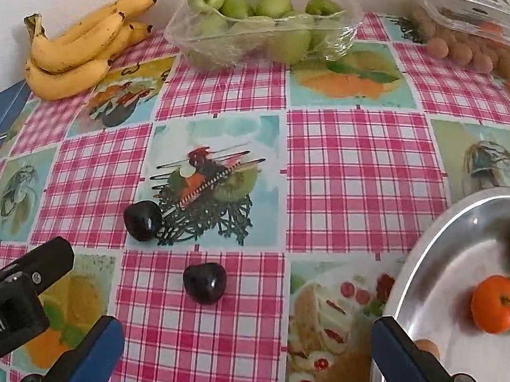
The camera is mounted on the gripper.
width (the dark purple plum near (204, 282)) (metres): 0.027
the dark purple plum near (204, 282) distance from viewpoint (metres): 0.178
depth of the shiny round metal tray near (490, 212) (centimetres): 15.2
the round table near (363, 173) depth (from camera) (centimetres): 20.5
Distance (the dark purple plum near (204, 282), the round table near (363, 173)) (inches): 5.4
